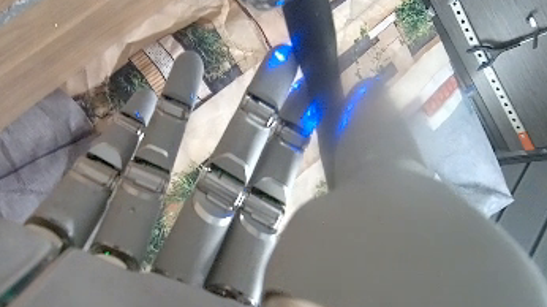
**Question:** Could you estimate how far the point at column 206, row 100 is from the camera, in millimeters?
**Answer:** 597

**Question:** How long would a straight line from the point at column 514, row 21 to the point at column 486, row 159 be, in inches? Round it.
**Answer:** 41

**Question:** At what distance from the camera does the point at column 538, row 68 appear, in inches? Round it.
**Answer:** 73

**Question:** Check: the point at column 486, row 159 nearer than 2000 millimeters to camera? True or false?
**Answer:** True.

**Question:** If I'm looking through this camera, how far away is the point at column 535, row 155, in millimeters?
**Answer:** 2058

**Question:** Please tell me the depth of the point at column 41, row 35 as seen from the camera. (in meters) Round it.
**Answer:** 0.32

